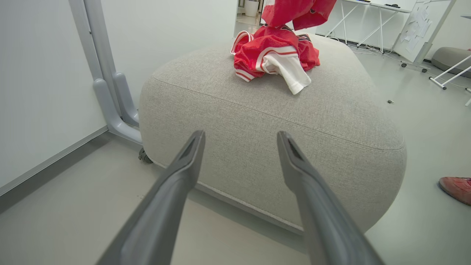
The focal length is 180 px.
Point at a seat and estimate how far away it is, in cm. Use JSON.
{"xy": [258, 121], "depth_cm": 31.0}
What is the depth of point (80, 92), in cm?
49.5
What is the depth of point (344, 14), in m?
2.739
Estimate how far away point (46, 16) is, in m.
0.371
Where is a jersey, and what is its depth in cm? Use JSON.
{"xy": [272, 55], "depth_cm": 31.5}
